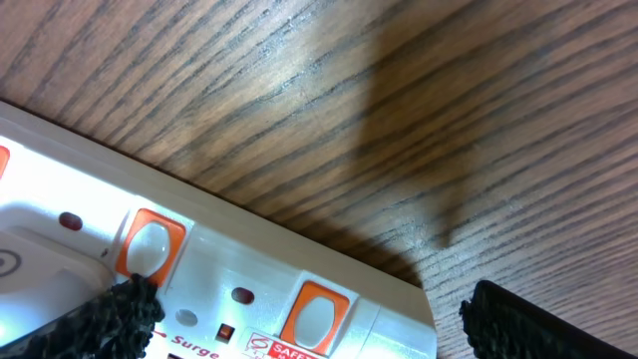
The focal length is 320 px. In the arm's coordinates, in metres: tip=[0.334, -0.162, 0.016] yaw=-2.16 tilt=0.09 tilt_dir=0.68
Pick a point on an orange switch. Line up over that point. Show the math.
Orange switch: at (320, 308)
Spot straight below the gripper: (316, 289)
Offset right in the image ≈ 0.002 m
Offset up in the image ≈ -0.006 m
Image right, in the arm's axes = (cos(yaw), sin(yaw)) = (cos(-2.16), sin(-2.16)) = (-0.556, -0.831)
Image up, in the arm's axes = (-sin(yaw), cos(yaw)) = (0.831, -0.556)
Move = offset right × image right + offset up × image up = 0.002 × (-0.556, -0.831) + (-0.006) × (0.831, -0.556) = (-0.006, 0.002) m
New position = tip + move = (0.334, -0.162) + (-0.006, 0.002) = (0.328, -0.160) m
Distance to move = √((-0.006)² + 0.002²) = 0.006 m
Lined up to begin with (within 0.02 m)? 0.006 < 0.02, so yes
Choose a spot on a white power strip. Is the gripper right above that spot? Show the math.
White power strip: at (266, 297)
Spot straight below the gripper: (316, 289)
Offset right in the image ≈ -0.014 m
Offset up in the image ≈ -0.002 m
Image right, in the arm's axes = (cos(yaw), sin(yaw)) = (cos(-2.16), sin(-2.16)) = (-0.556, -0.831)
Image up, in the arm's axes = (-sin(yaw), cos(yaw)) = (0.831, -0.556)
Move = offset right × image right + offset up × image up = -0.014 × (-0.556, -0.831) + (-0.002) × (0.831, -0.556) = (0.006, 0.013) m
New position = tip + move = (0.334, -0.162) + (0.006, 0.013) = (0.340, -0.149) m
Distance to move = √(0.006² + 0.013²) = 0.014 m
Lined up (within 0.02 m)? 0.014 < 0.02, so yes
